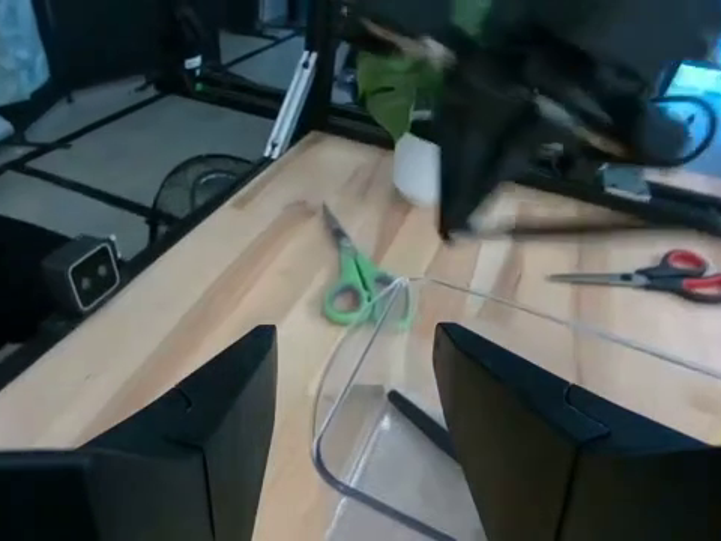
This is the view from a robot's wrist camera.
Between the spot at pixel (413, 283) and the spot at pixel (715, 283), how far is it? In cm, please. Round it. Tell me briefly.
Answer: About 31 centimetres.
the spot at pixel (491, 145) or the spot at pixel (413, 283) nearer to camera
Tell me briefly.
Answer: The spot at pixel (491, 145), I think.
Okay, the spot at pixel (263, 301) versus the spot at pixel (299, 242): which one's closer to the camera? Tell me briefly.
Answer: The spot at pixel (263, 301) is nearer the lens.
